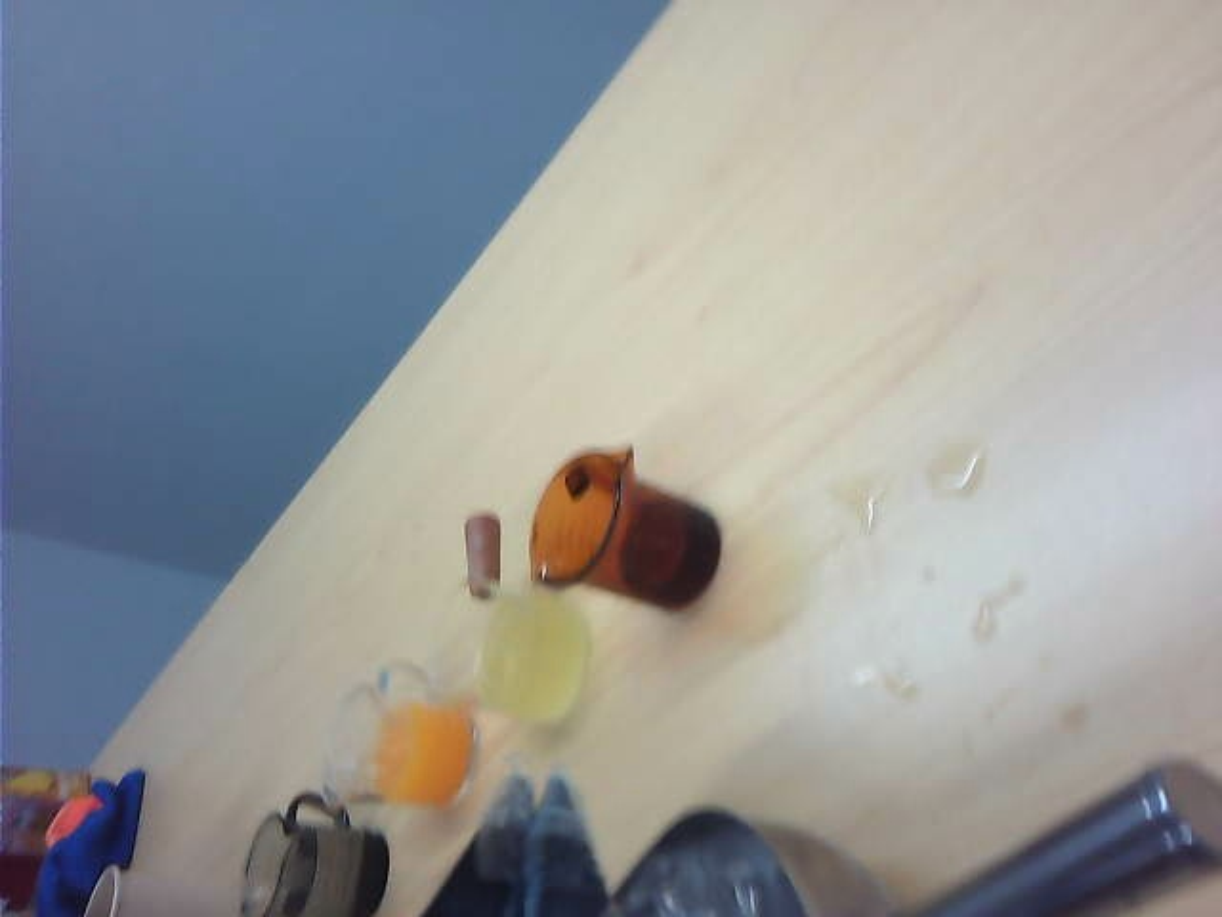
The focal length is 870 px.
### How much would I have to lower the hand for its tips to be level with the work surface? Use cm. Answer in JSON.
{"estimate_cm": 19.1}

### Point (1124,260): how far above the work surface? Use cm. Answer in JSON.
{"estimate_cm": 0.0}

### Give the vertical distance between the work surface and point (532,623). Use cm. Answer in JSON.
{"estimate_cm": 3.0}

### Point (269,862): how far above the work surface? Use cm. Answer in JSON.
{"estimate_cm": 5.0}

